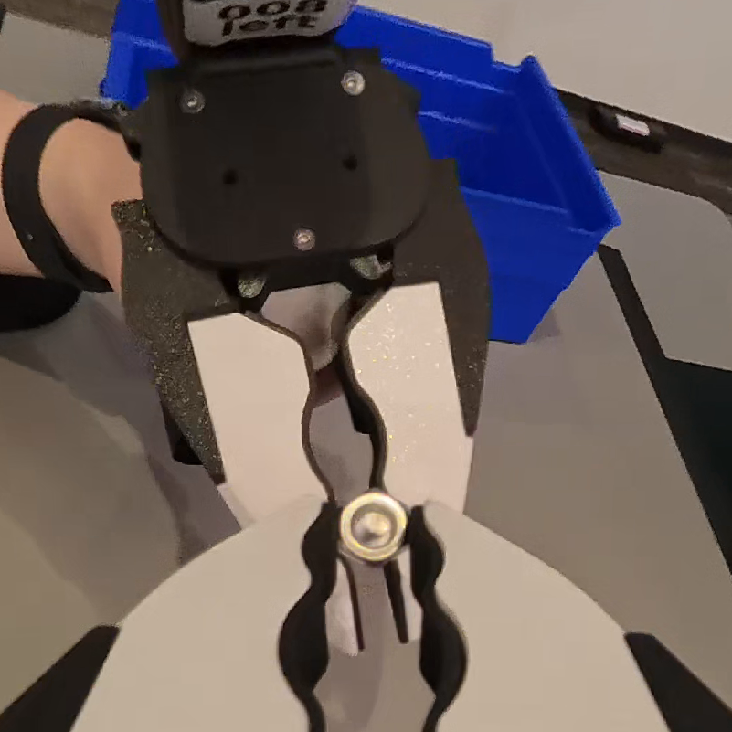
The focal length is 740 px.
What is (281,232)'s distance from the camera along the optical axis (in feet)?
0.646

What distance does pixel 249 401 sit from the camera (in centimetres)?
18.8

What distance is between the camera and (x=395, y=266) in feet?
0.668

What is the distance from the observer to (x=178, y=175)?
0.649 ft

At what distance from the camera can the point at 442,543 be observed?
10.8 centimetres
